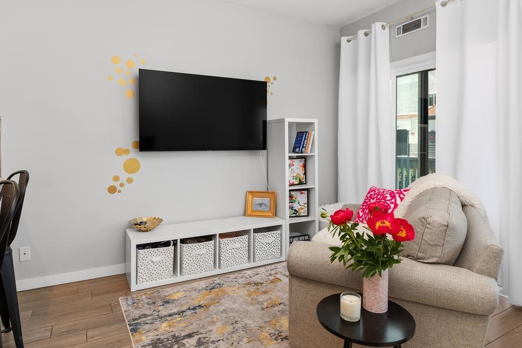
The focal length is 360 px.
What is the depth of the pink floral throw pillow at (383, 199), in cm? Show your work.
Edges: (355, 221), (408, 189)
Real size ≈ 43.7 cm
Apparent size = √((408 - 355)² + (221 - 189)²) = 62 px
Depth = focal length · real size / apparent size = 360 · 43.7 / 62 = 253.7 cm
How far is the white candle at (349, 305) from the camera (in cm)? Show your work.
Edges: (351, 291), (351, 322)
Real size ≈ 12.0 cm
Apparent size = 322 - 291 = 31 px
Depth = focal length · real size / apparent size = 360 · 12.0 / 31 = 139.4 cm
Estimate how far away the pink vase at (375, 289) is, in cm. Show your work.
Edges: (382, 271), (381, 313)
Real size ≈ 17.4 cm
Apparent size = √((382 - 381)² + (313 - 271)²) = 42 px
Depth = focal length · real size / apparent size = 360 · 17.4 / 42 = 149.1 cm
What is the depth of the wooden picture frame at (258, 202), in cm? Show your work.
Edges: (245, 204), (276, 204)
Real size ≈ 32.2 cm
Apparent size = 276 - 245 = 31 px
Depth = focal length · real size / apparent size = 360 · 32.2 / 31 = 373.9 cm
